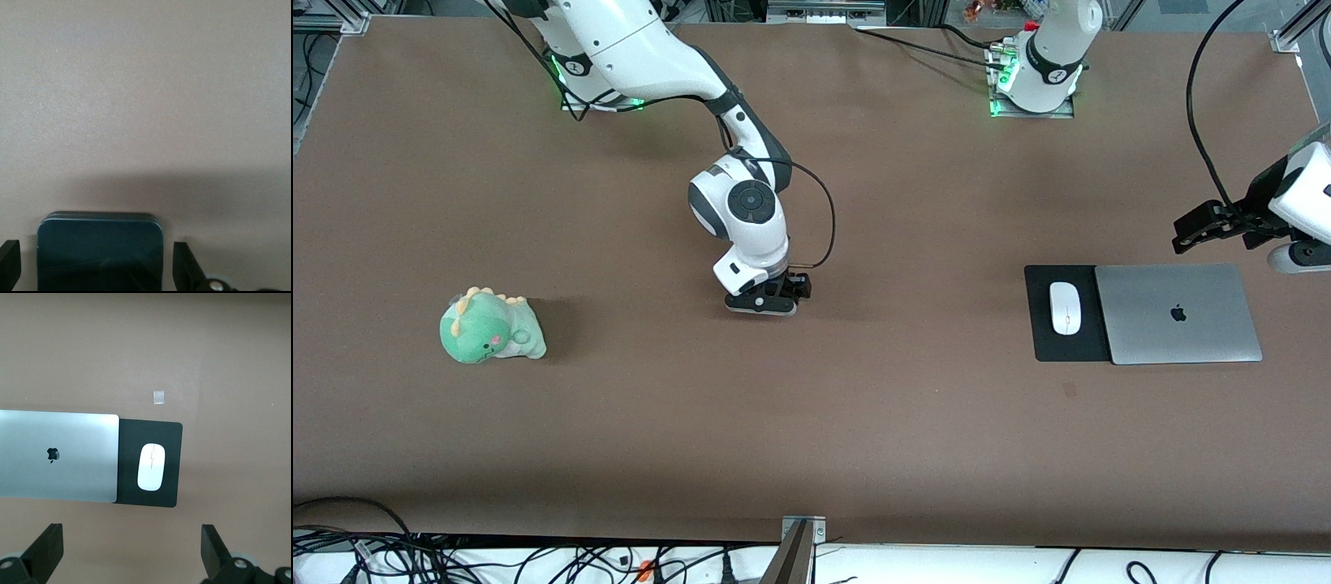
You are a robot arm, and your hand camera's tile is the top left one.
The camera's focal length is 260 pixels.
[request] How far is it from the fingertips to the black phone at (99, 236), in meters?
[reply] 0.022 meters in a straight line.
